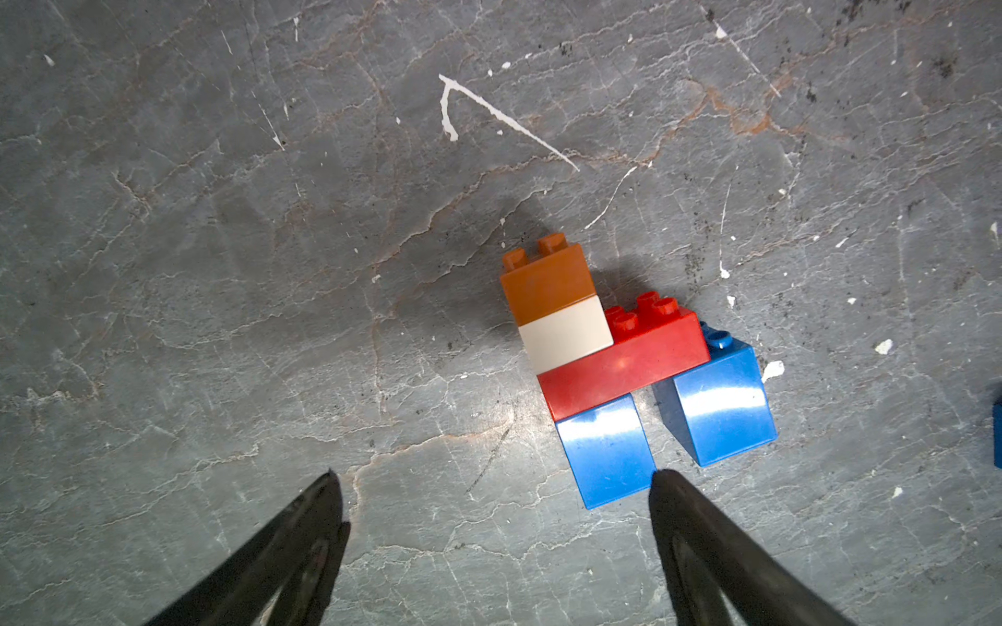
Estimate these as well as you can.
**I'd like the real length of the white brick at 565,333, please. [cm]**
3.1 cm

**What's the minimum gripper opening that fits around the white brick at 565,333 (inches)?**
0.7 in

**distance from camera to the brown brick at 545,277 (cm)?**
12.7 cm

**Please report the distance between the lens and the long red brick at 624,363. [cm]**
13.1 cm

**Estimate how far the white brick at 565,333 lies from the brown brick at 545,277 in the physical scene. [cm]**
2.1 cm

